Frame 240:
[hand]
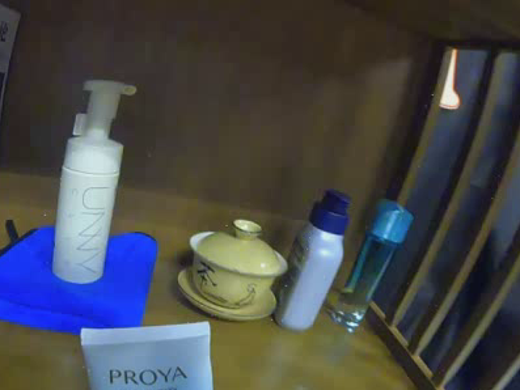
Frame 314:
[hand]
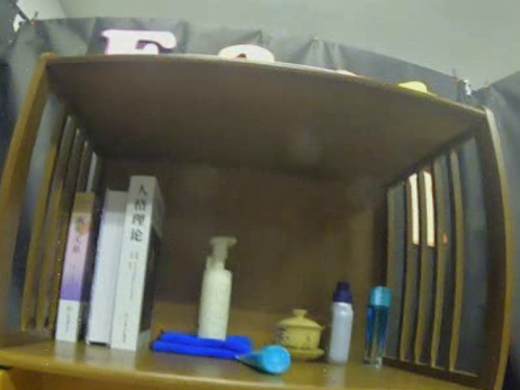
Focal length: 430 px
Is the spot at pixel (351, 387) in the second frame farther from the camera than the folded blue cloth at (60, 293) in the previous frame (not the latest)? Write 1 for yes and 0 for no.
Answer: 1
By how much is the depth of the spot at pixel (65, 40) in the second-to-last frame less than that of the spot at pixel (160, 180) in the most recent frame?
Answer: 413 mm
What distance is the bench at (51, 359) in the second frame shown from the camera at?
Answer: about 340 mm
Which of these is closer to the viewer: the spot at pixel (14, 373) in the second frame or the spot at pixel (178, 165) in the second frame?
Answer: the spot at pixel (14, 373) in the second frame
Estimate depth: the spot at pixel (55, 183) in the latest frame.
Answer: about 526 mm
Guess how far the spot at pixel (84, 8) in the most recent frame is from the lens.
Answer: about 2525 mm
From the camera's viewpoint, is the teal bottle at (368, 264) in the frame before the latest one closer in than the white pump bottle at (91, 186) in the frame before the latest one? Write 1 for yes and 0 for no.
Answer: 0
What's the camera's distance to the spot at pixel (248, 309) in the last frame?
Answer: about 701 mm
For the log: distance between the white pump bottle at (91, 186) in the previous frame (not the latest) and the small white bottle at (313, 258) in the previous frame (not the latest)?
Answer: about 179 mm
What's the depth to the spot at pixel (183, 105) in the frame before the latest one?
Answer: about 390 mm
